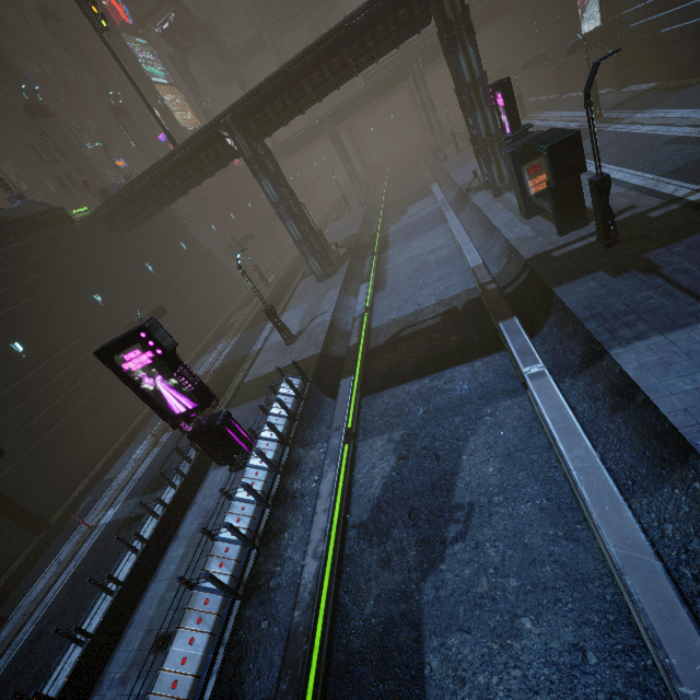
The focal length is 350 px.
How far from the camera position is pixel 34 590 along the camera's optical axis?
43.4 ft

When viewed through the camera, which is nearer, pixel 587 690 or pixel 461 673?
pixel 587 690

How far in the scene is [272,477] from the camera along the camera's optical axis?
11312 mm

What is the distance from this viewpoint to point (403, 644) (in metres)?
7.15

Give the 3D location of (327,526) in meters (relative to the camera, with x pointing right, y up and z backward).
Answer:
(-0.60, -4.76, -9.43)

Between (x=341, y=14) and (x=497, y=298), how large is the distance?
78.4 metres

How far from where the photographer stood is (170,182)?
23891mm

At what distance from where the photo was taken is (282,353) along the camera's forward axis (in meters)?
19.6

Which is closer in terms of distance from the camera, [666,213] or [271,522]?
[271,522]

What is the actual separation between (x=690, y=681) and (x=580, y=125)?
109 feet

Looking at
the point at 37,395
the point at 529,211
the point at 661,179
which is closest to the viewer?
the point at 661,179

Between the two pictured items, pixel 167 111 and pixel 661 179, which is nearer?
pixel 661 179

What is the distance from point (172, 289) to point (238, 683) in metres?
28.8

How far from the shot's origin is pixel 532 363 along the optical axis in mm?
10438

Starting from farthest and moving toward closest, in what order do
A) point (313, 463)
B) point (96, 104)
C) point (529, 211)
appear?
point (96, 104)
point (529, 211)
point (313, 463)

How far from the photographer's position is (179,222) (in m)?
34.3

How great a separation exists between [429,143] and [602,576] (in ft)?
244

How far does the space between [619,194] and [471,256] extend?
21.2ft

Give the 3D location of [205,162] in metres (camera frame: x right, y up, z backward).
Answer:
(-9.46, 12.24, -22.84)

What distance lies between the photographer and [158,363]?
10.6m

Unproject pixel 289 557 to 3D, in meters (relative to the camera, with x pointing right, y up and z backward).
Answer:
(-1.68, -5.75, -9.71)

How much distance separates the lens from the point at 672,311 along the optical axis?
9.01 m

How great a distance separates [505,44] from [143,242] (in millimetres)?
57676
